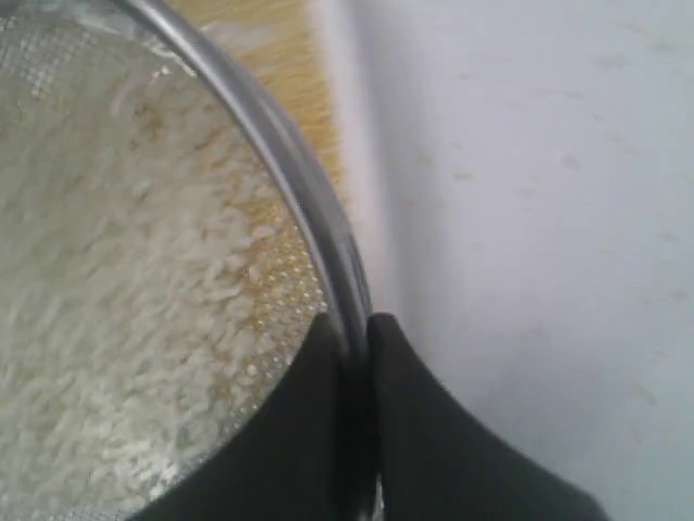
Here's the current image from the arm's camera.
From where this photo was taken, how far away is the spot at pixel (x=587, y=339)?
It's about 7.6in away.
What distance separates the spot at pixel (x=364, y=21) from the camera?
Roughly 7.6in.
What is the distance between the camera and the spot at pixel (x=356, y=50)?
Roughly 7.6in from the viewpoint.
